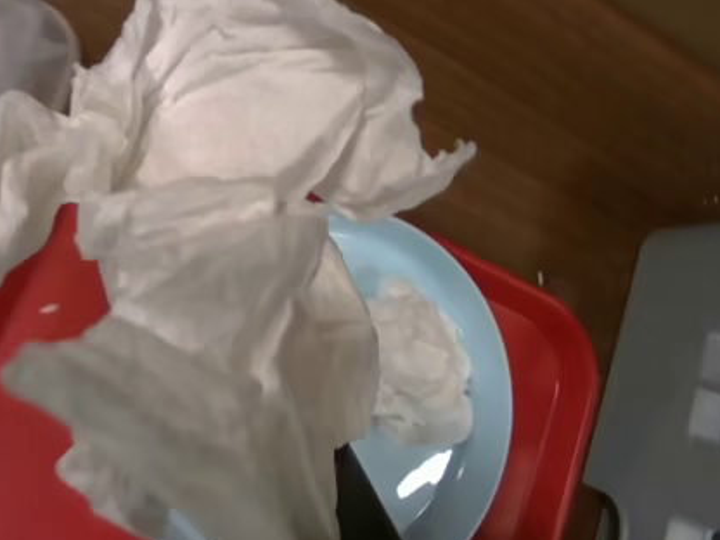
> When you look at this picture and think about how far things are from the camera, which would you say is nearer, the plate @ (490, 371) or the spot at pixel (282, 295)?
The spot at pixel (282, 295)
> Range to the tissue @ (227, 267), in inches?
4 inches
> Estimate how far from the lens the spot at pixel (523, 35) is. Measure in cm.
35 centimeters
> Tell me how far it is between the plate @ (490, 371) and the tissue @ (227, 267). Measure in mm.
216 millimeters
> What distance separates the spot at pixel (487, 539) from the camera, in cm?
30 centimeters
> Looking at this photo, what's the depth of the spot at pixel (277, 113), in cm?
11 centimeters
